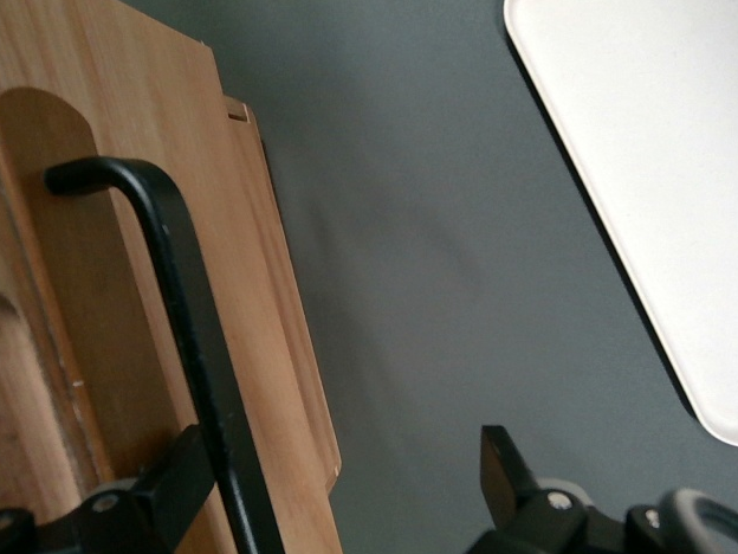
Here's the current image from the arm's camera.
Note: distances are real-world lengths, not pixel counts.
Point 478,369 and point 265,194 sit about 22.8 centimetres from each other.
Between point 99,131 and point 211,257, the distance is 6.5 centimetres.
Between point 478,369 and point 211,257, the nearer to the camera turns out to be point 211,257.
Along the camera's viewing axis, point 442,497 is 41.4 centimetres out.
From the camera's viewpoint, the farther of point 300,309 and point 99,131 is point 300,309.
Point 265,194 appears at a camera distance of 36.6 centimetres.
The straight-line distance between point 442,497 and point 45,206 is 39.8 centimetres.
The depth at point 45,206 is 12.2 centimetres.
